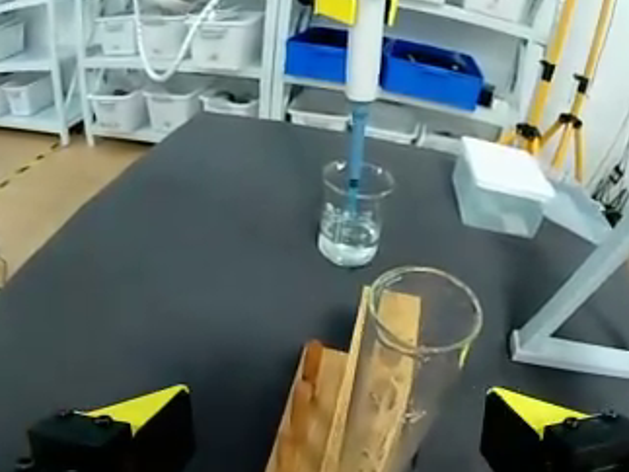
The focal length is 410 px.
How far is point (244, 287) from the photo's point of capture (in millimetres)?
358

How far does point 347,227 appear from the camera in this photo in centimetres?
36.5

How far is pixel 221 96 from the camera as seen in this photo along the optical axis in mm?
1988

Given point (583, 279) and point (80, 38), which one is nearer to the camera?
point (583, 279)

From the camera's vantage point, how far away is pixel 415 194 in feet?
1.696

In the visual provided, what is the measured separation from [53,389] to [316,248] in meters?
0.277

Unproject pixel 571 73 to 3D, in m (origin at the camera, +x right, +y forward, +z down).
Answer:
(1.381, 1.795, -0.905)

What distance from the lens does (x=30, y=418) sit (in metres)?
0.224

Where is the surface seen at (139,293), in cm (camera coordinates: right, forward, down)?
(-15.6, 33.9, 4.9)

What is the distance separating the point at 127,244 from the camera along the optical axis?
388 mm

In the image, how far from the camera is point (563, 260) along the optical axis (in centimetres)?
43.0

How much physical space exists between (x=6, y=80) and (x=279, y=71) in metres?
2.282

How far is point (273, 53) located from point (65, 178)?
1278 millimetres

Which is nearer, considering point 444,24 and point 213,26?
point 213,26

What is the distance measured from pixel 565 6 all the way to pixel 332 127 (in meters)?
1.173

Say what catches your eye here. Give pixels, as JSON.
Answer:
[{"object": "test tube", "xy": [402, 379]}]

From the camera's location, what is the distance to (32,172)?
1949 mm

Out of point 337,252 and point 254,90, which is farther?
point 254,90
